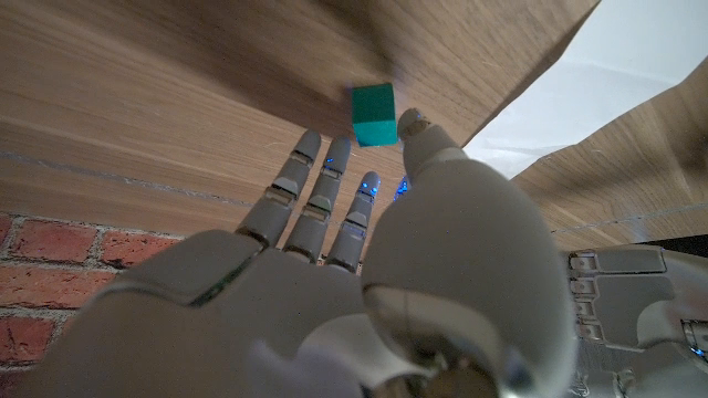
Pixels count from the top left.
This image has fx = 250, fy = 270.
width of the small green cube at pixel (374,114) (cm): 2.6
